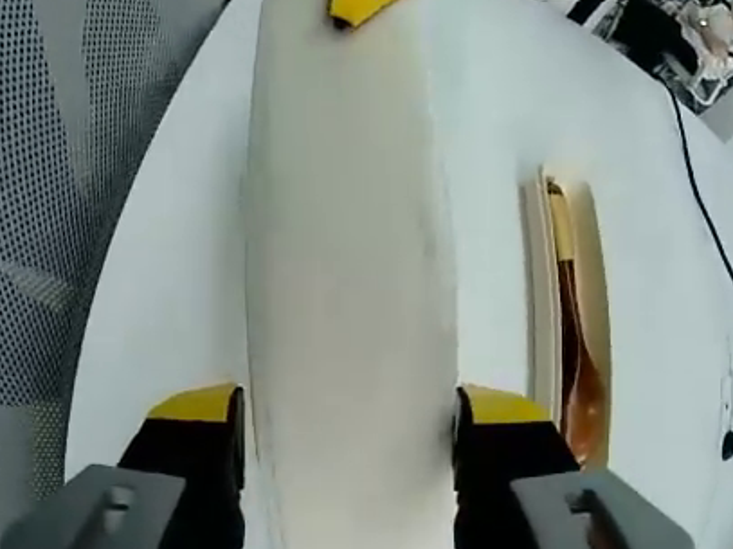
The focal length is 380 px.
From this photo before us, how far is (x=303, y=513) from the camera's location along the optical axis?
0.091 m

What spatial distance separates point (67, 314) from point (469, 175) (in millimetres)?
249

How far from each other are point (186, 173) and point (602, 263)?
0.258 metres

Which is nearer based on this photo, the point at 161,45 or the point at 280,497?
the point at 280,497

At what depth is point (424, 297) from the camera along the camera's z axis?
0.098 meters

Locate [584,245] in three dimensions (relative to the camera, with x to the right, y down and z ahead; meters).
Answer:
(0.149, -0.015, 0.229)

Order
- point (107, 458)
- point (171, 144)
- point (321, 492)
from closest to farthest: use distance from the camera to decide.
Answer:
point (321, 492) < point (107, 458) < point (171, 144)

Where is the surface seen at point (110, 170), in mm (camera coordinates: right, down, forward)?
(-143, -54, 172)

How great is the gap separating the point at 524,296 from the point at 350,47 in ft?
0.578

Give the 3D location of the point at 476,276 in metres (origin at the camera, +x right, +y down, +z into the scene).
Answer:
(0.063, 0.002, 0.211)

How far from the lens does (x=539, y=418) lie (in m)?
0.086

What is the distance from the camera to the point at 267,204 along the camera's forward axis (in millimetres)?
94

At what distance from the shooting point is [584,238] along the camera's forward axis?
0.230m

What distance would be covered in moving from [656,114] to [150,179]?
1.894ft

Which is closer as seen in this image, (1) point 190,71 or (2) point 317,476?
(2) point 317,476

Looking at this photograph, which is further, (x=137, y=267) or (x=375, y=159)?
(x=137, y=267)

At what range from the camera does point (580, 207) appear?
236 mm

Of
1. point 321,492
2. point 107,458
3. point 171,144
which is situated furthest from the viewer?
point 171,144

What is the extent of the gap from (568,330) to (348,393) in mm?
167

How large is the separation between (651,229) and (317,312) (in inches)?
13.57

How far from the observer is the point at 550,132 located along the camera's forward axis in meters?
0.272

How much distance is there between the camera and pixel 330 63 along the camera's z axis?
9.7 cm

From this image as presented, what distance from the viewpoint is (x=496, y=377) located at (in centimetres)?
19.8
